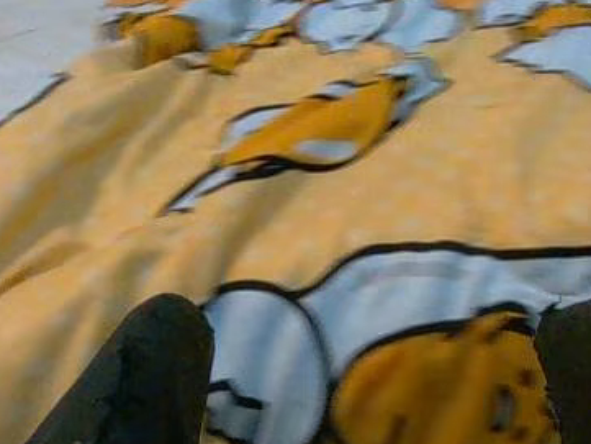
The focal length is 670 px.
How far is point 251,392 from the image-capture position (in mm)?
369

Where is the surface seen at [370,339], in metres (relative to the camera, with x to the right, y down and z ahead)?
(0.041, 0.065, 0.359)

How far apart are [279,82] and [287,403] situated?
0.299 meters

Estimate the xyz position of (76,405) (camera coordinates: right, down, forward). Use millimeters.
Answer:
(-23, 19, 70)

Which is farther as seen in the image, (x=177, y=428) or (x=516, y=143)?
(x=516, y=143)

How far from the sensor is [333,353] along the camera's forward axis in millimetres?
362

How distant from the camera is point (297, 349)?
36.7 centimetres

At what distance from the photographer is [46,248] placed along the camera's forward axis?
403 mm

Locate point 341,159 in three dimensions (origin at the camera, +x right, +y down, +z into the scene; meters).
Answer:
(0.031, -0.041, 0.451)

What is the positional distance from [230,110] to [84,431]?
48.4cm

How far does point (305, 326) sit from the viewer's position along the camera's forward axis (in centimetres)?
36.6

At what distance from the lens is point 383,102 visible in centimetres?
48.4

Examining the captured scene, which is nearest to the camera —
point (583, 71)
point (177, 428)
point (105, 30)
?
point (177, 428)

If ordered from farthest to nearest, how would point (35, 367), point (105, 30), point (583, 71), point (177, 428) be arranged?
1. point (105, 30)
2. point (583, 71)
3. point (35, 367)
4. point (177, 428)

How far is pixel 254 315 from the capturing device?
372mm

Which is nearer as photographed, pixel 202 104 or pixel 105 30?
pixel 202 104

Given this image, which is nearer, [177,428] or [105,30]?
[177,428]

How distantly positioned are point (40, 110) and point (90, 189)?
6.5 cm

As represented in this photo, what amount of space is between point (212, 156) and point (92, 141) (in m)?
0.081

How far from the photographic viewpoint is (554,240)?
0.359 metres

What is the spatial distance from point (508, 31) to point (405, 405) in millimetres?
366

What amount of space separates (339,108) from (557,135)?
148 mm

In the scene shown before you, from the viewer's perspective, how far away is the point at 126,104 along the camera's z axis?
0.488m
